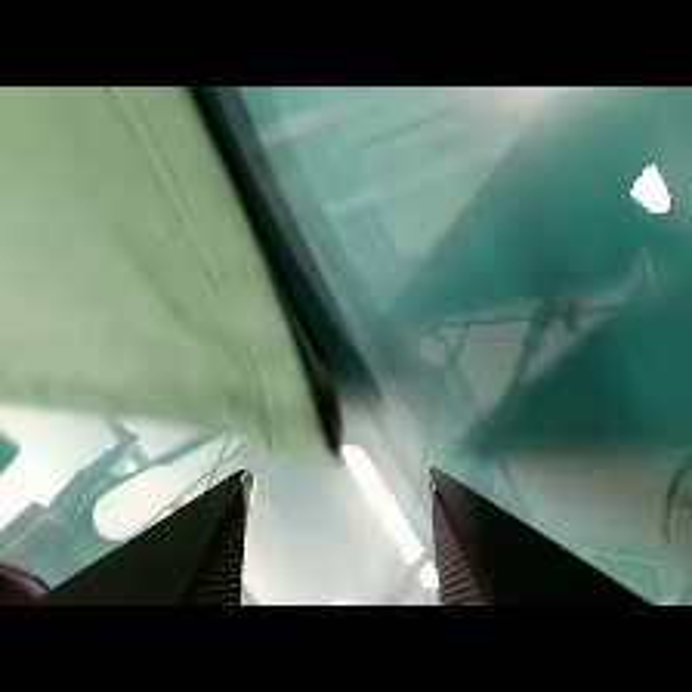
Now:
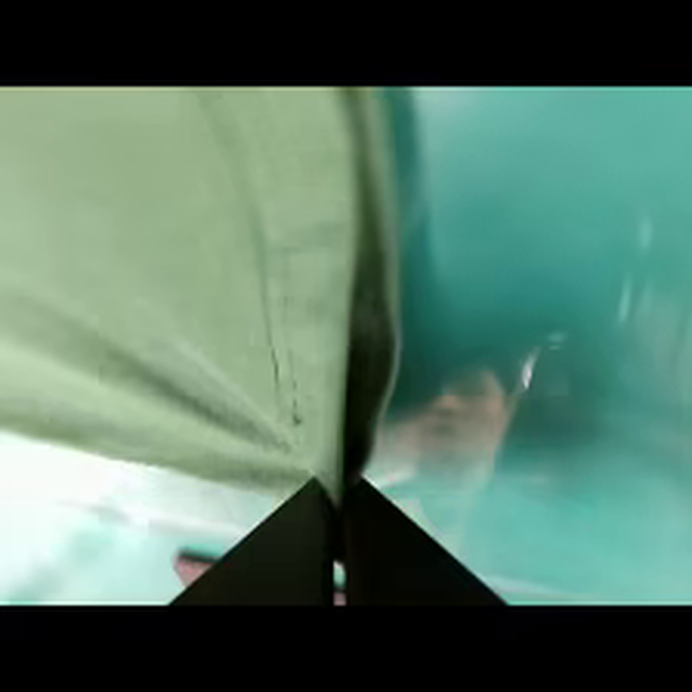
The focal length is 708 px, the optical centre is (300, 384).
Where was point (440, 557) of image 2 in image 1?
on the gripper
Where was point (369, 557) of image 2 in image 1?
on the gripper
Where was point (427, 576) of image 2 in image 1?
on the gripper
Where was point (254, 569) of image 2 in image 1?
on the gripper
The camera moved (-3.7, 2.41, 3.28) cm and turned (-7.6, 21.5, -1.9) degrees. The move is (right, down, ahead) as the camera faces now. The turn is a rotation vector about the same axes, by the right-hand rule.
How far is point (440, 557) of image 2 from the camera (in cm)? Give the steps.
In image 1: it moves with the camera, so can't triangulate
Depth ≈ 12.2 cm
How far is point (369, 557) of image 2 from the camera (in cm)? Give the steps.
In image 1: it moves with the camera, so can't triangulate
Depth ≈ 12.5 cm
